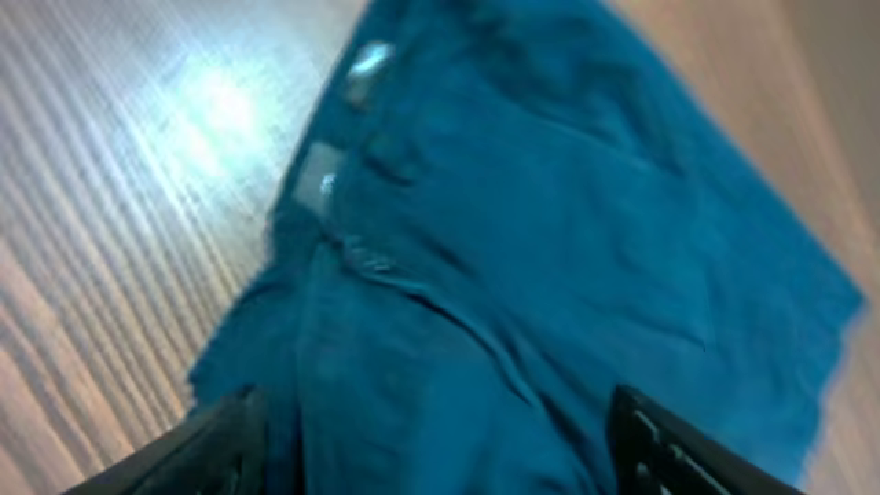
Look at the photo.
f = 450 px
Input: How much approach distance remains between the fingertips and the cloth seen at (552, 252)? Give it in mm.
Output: 187 mm ahead.
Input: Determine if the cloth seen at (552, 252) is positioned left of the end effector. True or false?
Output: False.
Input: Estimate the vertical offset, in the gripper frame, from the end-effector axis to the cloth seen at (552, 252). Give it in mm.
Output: Shift 57 mm down.
